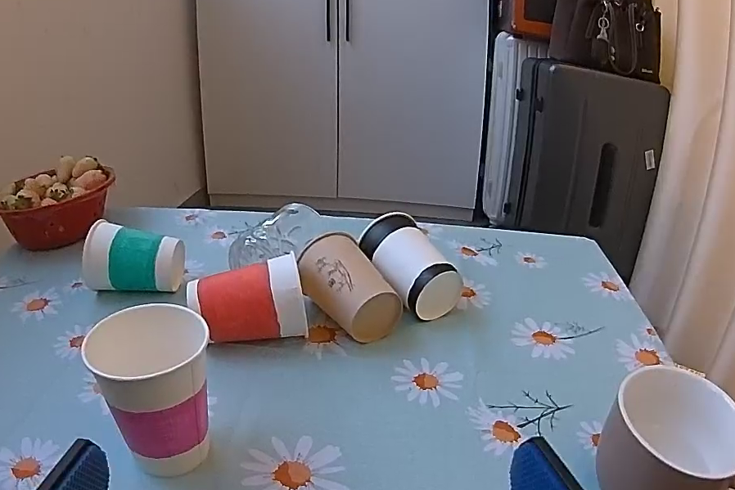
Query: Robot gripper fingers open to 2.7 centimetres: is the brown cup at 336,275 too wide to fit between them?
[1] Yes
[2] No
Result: [1]
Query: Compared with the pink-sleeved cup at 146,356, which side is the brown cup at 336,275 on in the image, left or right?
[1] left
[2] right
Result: [2]
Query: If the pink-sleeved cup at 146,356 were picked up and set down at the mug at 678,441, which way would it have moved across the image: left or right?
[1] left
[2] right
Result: [2]
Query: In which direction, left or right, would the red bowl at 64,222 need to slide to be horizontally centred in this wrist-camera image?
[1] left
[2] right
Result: [2]
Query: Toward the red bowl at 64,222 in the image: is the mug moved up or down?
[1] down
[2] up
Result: [2]
